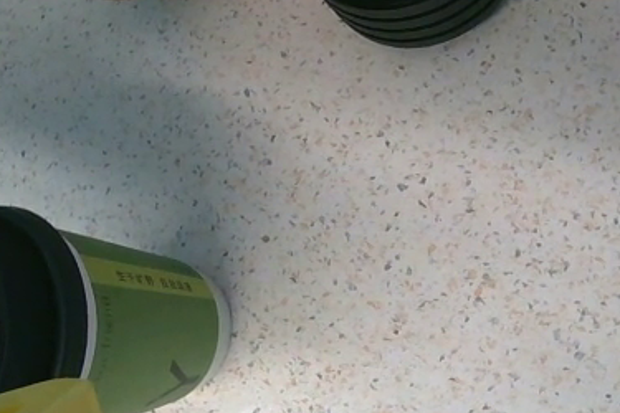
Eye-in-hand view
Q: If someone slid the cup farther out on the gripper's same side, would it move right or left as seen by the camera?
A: Left
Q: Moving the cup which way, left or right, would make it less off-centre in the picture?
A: Right
